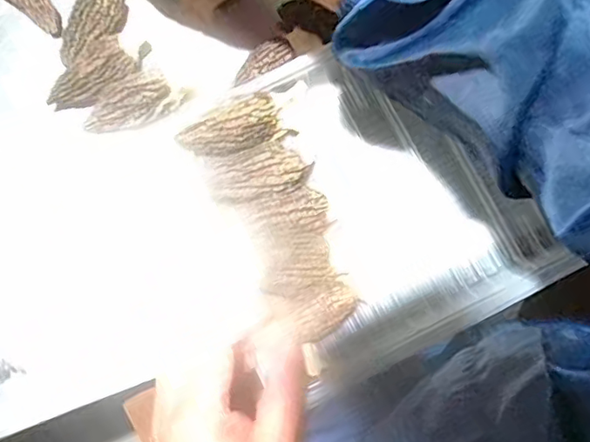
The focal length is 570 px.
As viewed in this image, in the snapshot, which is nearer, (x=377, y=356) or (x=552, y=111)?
(x=552, y=111)

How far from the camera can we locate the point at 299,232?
35.4 centimetres

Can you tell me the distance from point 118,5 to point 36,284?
204 mm

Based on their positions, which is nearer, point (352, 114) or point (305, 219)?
point (305, 219)

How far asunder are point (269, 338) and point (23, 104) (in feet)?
0.82

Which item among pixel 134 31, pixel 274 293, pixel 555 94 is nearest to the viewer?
pixel 555 94

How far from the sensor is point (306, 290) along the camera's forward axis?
342 millimetres

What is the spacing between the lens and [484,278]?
0.38m

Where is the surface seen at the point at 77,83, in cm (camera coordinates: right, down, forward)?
(-15.1, -9.5, 38.8)

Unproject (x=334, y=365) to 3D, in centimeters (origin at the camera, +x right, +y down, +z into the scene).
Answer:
(2.5, 9.2, 36.0)

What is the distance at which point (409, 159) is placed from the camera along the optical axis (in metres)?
0.41

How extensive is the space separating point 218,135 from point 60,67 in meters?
0.15

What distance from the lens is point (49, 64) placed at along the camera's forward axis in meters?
0.41

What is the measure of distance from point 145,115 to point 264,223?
0.388 feet

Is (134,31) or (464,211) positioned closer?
(464,211)

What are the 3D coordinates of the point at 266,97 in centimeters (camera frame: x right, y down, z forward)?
(-1.8, -7.9, 36.1)

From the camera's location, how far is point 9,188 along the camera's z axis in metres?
0.39

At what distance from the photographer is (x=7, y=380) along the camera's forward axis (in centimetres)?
36.9

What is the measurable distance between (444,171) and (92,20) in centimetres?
26.9

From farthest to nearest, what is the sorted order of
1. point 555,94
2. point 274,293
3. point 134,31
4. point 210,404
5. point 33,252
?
point 134,31 → point 33,252 → point 274,293 → point 210,404 → point 555,94

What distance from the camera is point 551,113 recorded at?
25.8cm

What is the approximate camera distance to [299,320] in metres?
0.33
